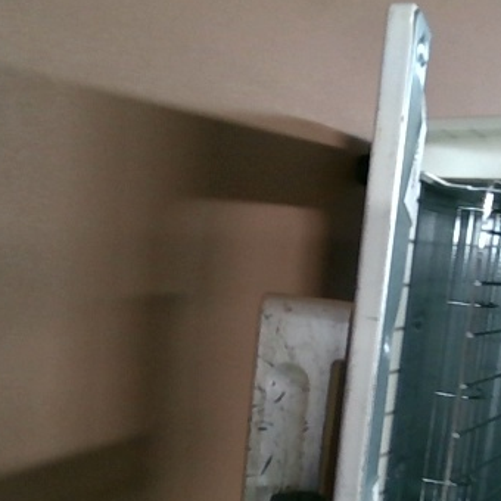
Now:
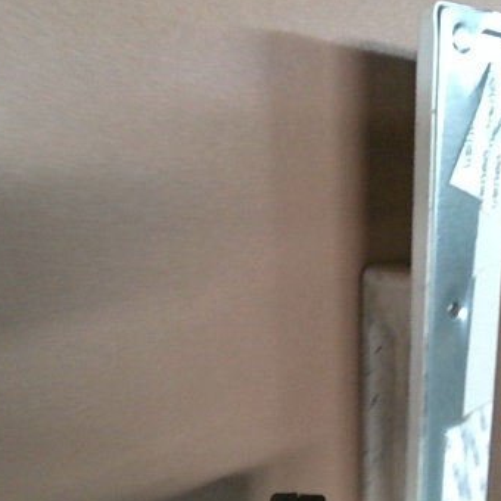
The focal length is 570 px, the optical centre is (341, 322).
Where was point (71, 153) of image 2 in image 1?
out of view
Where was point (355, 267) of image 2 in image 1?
[71, 270]
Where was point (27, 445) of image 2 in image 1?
out of view
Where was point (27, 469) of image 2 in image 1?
out of view
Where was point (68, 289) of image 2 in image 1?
out of view
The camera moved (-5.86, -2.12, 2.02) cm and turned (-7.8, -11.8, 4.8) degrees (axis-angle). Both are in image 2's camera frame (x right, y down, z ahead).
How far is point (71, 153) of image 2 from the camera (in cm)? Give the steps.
In image 1: out of view, so can't triangulate
Estimated depth: about 11.9 cm
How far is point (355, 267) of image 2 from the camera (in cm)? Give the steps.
In image 1: (71, 270)
Lens distortion: small
With the camera's turn undone = (71, 270) rotated by (7.8, 11.8, -4.8) degrees = (194, 214)
Shift in x = 194 - 355 = -161 px
Pixels from centre = 194 - 341 = -147 px
Depth = (focal length * move right - pixels from centre * move ahead) / shift = (570 * (-5.86) - (-147) * 2.02) / (-161) = (-3340.2 - (-296.94)) / (-161) = -3043.26 / (-161) = 18.9 cm
